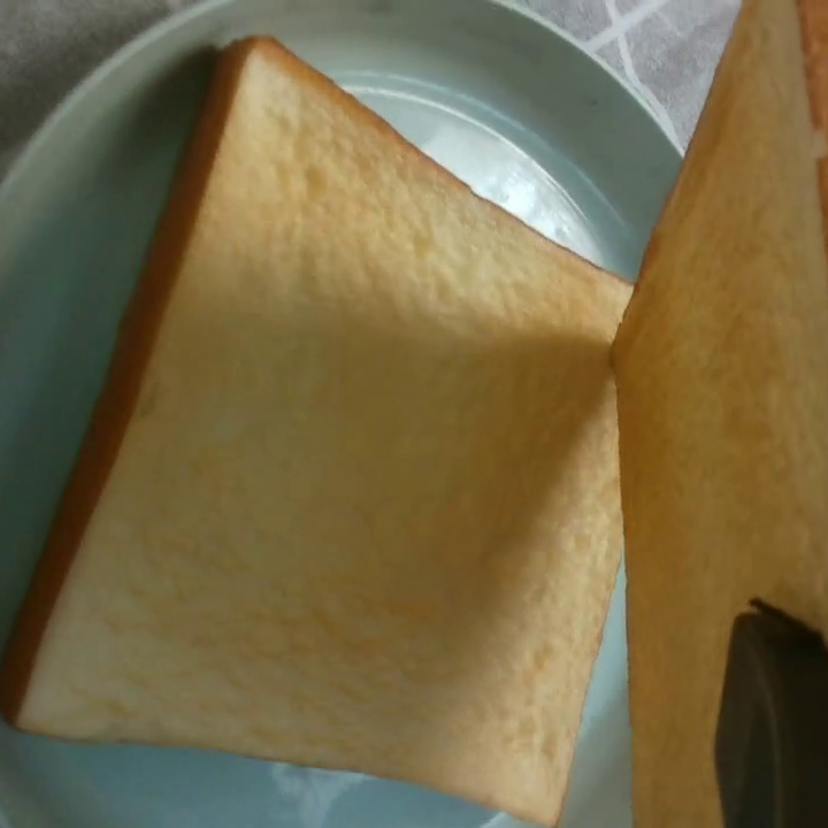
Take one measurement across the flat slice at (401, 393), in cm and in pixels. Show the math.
Physical span ~ 10.7 cm
Edge pixels: (272, 759), (473, 194)
Apparent span = sqrt((473 - 272)**2 + (759 - 194)**2) = 600 px
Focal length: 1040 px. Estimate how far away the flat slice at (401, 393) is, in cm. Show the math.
Depth = focal length * physical span / apparent span = 1040 * 10.7 / 600 = 18.5 cm
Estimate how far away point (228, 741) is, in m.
0.166
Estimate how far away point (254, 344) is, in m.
0.168
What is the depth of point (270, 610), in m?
0.171
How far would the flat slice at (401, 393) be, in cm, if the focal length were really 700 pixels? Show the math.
Depth = focal length * physical span / apparent span = 700 * 10.7 / 600 = 12.5 cm
